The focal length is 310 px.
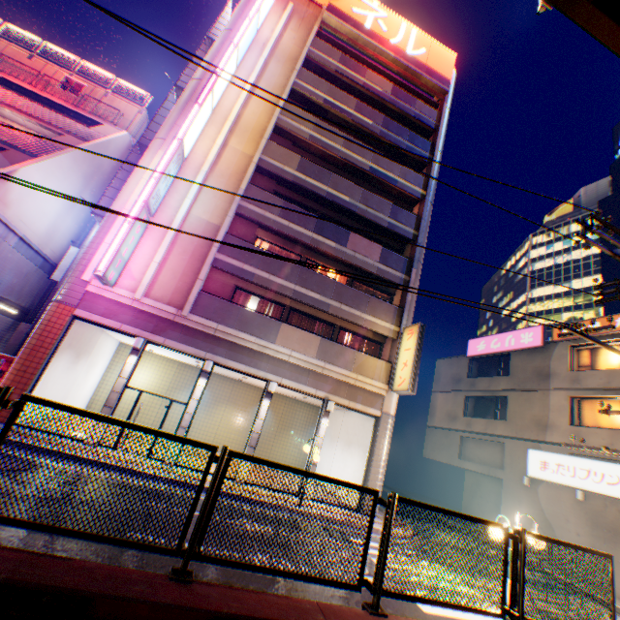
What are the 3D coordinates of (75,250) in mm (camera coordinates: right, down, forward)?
(-13060, -3312, 17234)

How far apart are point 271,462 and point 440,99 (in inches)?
1083

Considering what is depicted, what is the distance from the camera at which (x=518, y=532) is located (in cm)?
485

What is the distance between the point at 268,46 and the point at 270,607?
24.3 m

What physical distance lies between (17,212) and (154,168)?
631cm

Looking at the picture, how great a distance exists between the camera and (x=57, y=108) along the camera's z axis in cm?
1989

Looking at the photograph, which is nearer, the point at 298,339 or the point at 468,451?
the point at 298,339

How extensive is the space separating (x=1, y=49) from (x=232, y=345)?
25285mm

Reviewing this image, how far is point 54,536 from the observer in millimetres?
5531

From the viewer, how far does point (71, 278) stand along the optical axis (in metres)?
12.6

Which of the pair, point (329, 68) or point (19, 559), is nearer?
point (19, 559)

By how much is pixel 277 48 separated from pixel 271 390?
66.9 ft

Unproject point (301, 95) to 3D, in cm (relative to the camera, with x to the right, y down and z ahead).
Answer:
(-51, -1336, 1930)

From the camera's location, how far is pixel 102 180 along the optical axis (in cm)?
1927

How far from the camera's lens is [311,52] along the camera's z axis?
64.6 feet

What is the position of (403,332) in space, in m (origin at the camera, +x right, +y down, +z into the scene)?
(4.80, 1.17, 15.92)

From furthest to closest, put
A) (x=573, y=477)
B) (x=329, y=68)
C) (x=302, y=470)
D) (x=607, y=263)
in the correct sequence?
(x=607, y=263), (x=329, y=68), (x=573, y=477), (x=302, y=470)

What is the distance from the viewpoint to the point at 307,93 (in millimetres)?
18734

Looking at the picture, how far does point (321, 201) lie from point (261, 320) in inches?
337

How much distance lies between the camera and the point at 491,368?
928 inches

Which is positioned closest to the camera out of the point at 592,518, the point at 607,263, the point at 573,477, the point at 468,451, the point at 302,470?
the point at 302,470

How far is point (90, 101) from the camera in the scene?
20938 mm

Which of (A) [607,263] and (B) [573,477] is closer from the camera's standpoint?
(B) [573,477]
